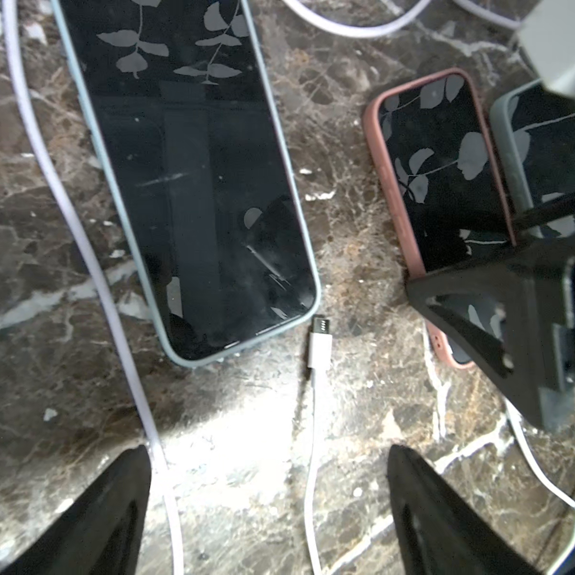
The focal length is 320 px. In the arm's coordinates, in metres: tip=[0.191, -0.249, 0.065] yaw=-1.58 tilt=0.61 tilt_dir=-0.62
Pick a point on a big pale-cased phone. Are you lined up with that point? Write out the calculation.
Big pale-cased phone: at (194, 174)
Going straight down, the gripper lands at: (223, 401)
Error right in the image ≈ -0.014 m
Error up in the image ≈ 0.092 m
Image right, in the arm's axes = (cos(yaw), sin(yaw)) = (cos(-1.58), sin(-1.58)) = (-0.009, -1.000)
Image up, in the arm's axes = (-sin(yaw), cos(yaw)) = (1.000, -0.009)
Move = error right × image right + error up × image up = -0.014 × (-0.009, -1.000) + 0.092 × (1.000, -0.009) = (0.092, 0.013) m
Target = tip + move = (0.191, -0.249) + (0.092, 0.013) = (0.283, -0.236) m
Length of the move = √(0.092² + 0.013²) = 0.093 m
Lined up (within 0.02 m)? 0.093 ≥ 0.02, so no
